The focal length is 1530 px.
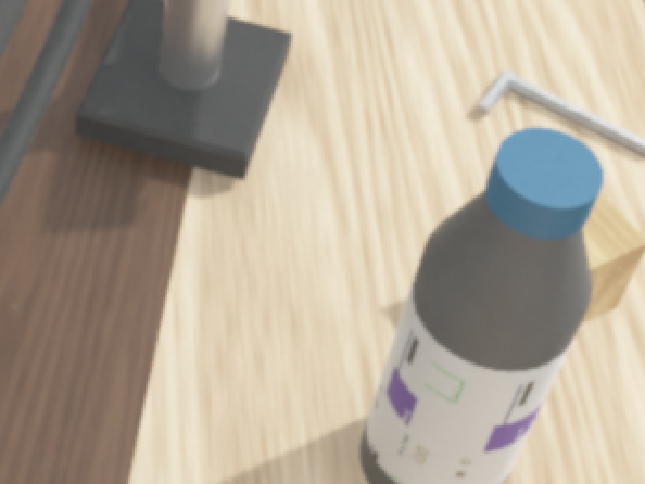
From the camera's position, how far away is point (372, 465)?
0.51m

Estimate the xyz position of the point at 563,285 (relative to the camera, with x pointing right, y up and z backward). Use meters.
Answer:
(0.068, -0.012, -0.432)

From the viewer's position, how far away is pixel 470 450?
1.568 feet

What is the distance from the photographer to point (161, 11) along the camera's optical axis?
631mm

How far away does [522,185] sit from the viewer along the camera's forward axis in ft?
1.35

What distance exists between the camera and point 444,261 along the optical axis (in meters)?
0.44

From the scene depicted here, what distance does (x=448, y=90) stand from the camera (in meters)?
0.65

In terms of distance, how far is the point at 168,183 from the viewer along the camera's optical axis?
23.23 inches

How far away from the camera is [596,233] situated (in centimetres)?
55.8
